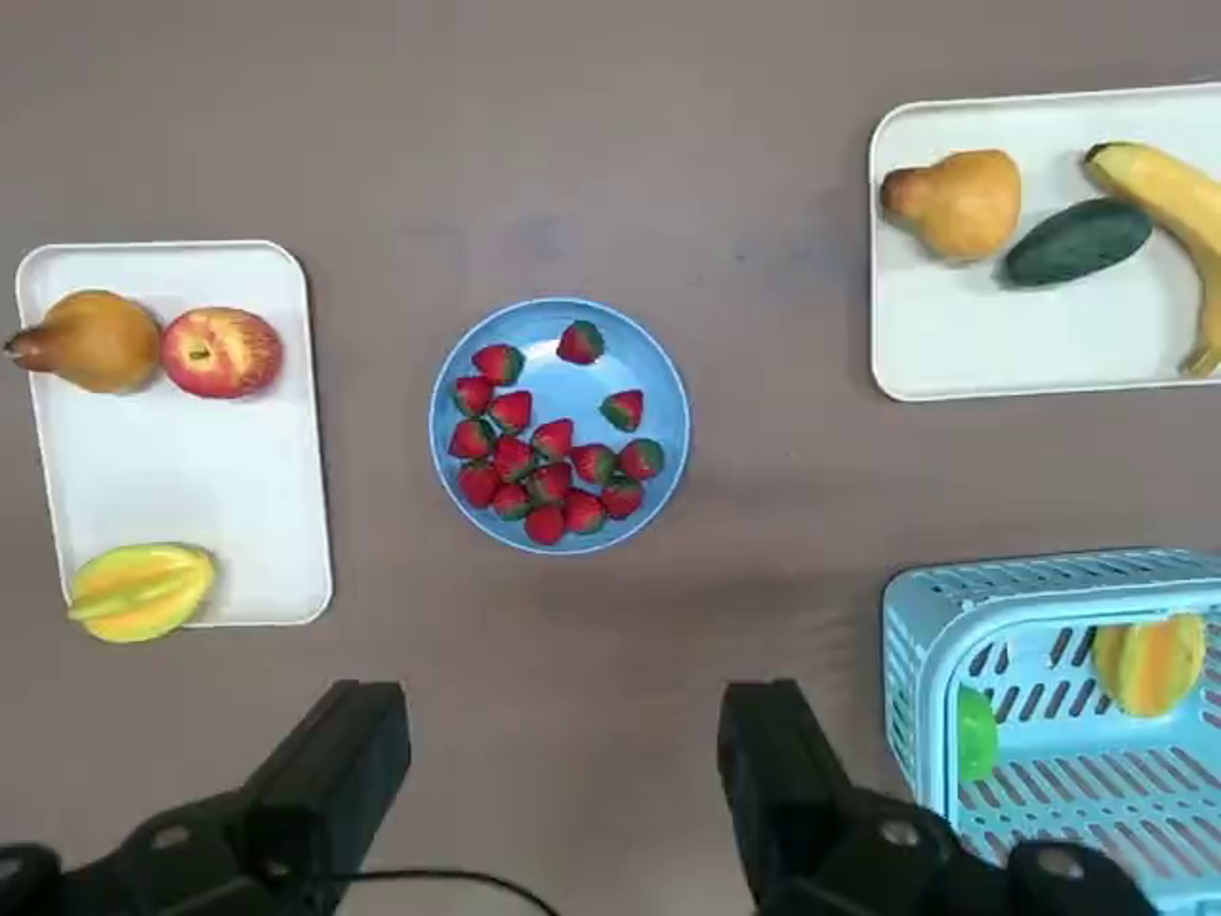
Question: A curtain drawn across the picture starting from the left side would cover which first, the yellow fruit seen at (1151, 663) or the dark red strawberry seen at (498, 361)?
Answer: the dark red strawberry

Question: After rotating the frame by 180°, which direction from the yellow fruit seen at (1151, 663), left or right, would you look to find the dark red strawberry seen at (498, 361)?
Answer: right

